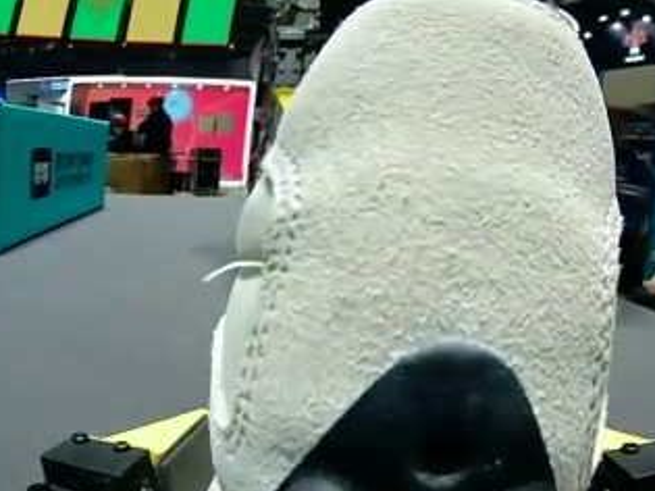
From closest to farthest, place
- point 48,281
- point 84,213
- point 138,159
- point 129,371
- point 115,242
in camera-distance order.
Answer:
point 129,371 → point 48,281 → point 115,242 → point 84,213 → point 138,159

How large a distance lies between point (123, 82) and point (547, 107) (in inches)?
225.61

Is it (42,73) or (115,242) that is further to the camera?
(42,73)

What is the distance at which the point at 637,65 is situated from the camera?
11.385ft

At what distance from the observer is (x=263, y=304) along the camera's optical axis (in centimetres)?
5.1

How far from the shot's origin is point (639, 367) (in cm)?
20.9

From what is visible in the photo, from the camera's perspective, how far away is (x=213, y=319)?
260mm

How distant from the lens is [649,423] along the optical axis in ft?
0.486

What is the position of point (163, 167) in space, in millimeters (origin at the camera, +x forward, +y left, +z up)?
(3585, 1430, 670)

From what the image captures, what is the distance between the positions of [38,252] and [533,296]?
0.443m

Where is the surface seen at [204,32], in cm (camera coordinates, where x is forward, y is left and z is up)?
(486.9, 159.4, 261.5)

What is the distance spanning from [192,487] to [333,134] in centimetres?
8.4

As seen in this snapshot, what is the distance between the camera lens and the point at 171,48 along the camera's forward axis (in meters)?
4.855

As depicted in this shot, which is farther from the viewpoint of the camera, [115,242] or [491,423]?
[115,242]

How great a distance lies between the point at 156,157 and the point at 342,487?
3.779 meters

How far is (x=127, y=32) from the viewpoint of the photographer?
14.899ft

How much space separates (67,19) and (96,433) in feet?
19.112

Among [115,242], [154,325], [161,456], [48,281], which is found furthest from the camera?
[115,242]

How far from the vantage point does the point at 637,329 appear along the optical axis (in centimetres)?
27.4

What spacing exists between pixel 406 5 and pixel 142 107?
563.5 cm

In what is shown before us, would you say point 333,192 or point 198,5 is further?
point 198,5

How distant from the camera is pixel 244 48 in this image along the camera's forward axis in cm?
514.4

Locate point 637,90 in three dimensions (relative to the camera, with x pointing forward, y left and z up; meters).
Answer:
(3.505, -3.109, 1.666)
